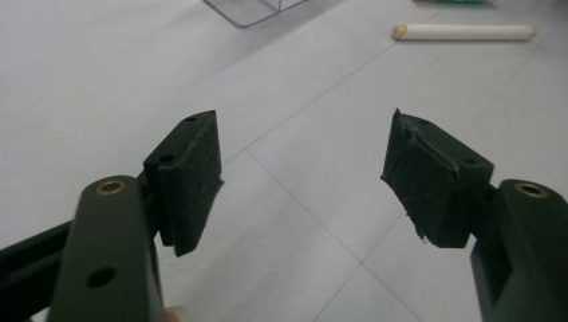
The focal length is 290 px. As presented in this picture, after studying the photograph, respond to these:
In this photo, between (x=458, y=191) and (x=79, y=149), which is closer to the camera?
(x=458, y=191)

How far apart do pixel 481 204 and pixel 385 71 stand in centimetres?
17.4

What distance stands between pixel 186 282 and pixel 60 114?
0.415 feet

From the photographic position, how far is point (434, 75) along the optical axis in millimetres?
234

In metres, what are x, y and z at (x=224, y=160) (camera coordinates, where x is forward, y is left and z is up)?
(0.168, 0.034, 0.000)

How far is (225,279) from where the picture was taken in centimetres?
13.4

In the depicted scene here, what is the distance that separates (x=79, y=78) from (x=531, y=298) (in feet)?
0.77

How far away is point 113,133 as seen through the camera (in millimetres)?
168

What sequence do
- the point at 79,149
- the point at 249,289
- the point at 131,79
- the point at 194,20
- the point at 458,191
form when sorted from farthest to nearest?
1. the point at 194,20
2. the point at 131,79
3. the point at 79,149
4. the point at 249,289
5. the point at 458,191

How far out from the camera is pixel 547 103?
233 mm

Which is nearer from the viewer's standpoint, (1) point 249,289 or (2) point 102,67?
(1) point 249,289

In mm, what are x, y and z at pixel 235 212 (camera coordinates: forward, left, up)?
(152, 25, -27)

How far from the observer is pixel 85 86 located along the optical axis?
0.602 feet

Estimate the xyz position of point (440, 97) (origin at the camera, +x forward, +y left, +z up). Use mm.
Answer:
(220, -120, 48)

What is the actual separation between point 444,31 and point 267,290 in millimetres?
258

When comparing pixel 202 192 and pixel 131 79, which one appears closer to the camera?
pixel 202 192

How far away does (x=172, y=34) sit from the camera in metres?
0.22

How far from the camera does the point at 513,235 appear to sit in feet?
0.20

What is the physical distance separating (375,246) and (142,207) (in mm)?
122

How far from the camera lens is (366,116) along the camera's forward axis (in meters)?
0.20

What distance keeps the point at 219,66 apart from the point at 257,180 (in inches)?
3.77

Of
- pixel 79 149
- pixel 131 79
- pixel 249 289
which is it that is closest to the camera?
pixel 249 289

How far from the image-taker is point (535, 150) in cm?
20.3
